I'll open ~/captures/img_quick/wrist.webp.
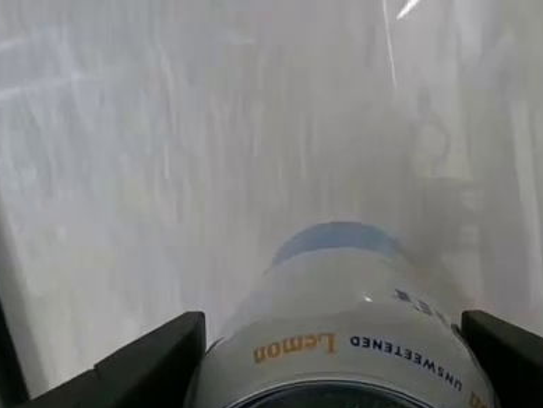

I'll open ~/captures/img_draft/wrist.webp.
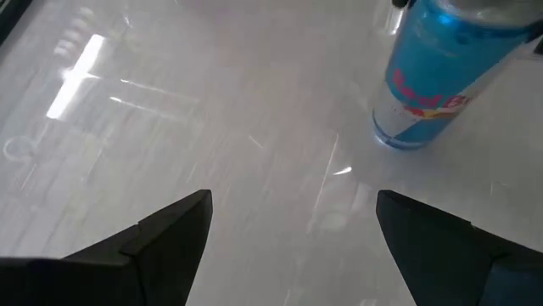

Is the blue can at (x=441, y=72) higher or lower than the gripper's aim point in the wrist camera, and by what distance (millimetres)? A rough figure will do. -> 48 millimeters up
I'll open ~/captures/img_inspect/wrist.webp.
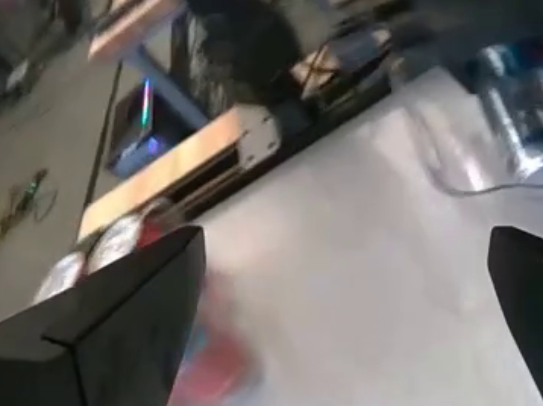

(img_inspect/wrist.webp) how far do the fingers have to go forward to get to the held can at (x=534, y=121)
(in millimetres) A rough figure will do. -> about 198 millimeters
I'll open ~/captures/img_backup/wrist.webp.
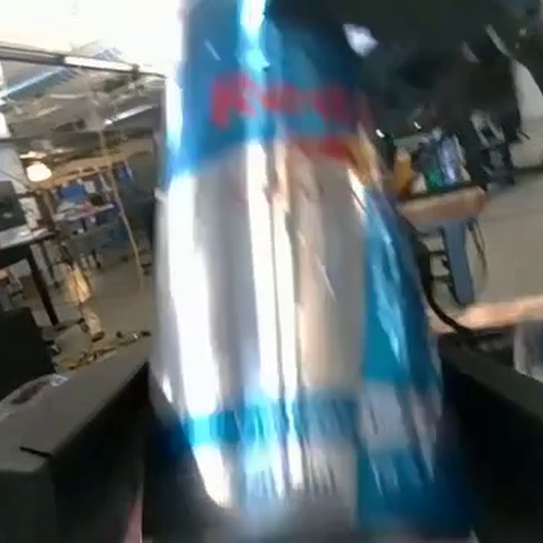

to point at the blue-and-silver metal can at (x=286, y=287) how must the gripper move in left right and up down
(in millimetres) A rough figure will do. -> 5 millimeters to the left and 28 millimeters up
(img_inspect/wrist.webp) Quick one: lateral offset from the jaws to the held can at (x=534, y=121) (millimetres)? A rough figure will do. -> 128 millimeters to the right
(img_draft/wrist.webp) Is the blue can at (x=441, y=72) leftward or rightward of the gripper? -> right
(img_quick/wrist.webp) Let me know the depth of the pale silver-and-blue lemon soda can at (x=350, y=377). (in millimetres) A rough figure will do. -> about 72 millimeters
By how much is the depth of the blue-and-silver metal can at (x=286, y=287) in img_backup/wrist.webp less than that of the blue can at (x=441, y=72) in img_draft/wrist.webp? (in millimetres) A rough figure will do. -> 60 millimeters
